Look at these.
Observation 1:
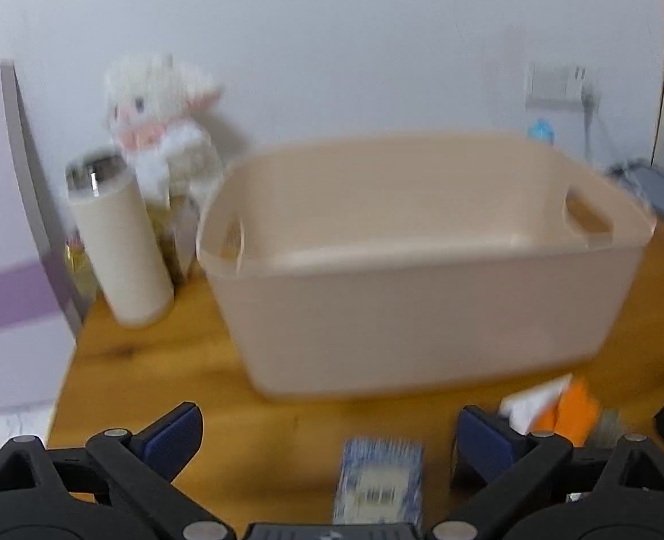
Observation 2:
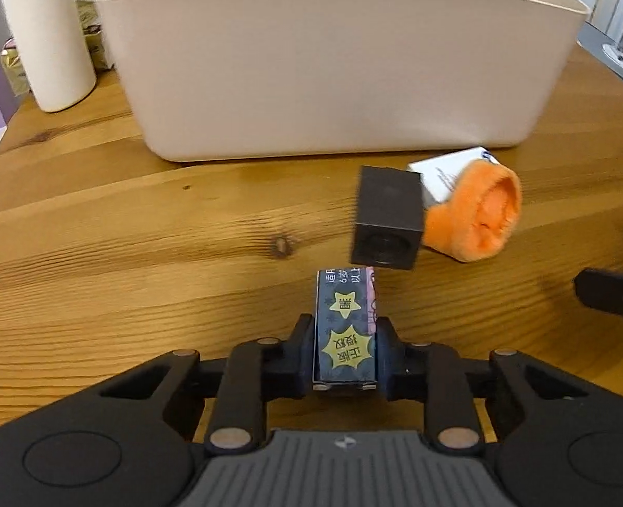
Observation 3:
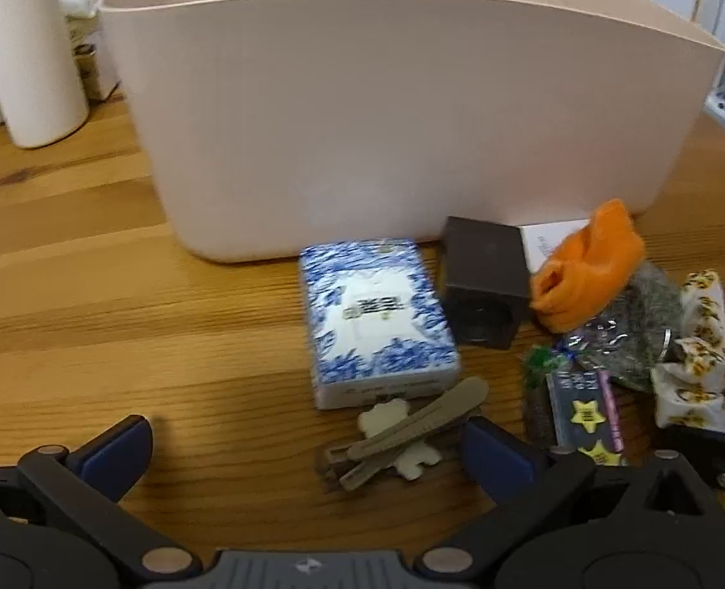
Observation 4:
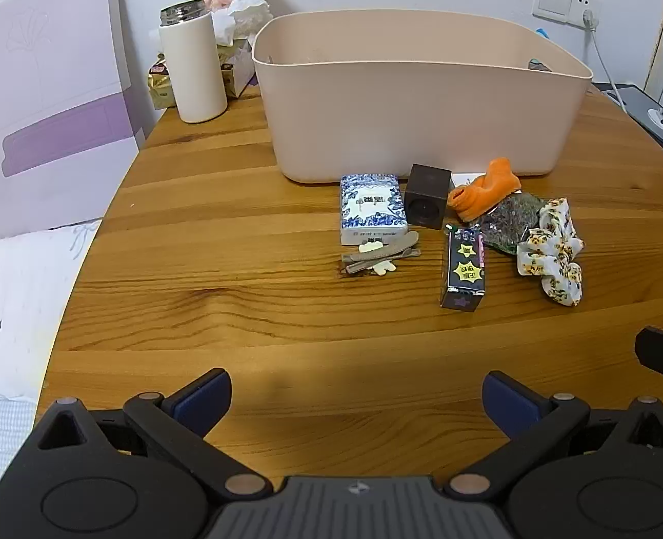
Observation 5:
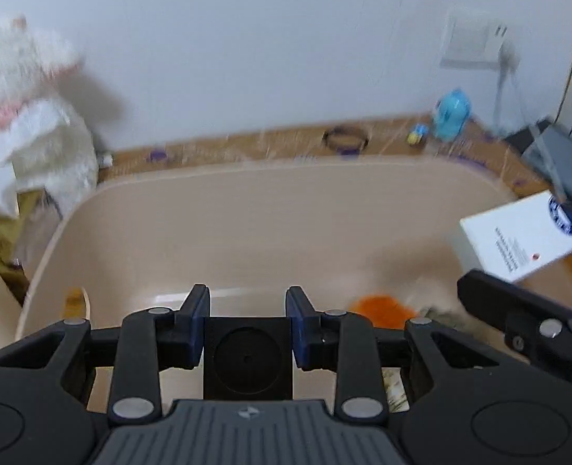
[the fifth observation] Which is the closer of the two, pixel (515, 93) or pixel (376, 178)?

Pixel (376, 178)

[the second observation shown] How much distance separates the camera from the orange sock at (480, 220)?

19cm

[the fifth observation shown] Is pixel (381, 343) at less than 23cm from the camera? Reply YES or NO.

YES

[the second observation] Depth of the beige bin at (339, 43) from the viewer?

16cm

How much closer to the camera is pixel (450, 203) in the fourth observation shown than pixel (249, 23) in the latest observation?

14cm

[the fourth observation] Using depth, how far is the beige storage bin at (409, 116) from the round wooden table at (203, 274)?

19cm

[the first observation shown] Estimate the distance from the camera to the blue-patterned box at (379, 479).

21cm

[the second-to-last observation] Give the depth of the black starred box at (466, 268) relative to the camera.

23cm

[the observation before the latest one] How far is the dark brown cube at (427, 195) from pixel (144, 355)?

23cm

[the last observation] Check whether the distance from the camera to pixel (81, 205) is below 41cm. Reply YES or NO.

YES

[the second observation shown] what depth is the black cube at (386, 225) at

17cm

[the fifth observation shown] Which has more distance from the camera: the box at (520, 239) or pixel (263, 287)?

Pixel (263, 287)

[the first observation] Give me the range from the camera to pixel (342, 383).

26cm

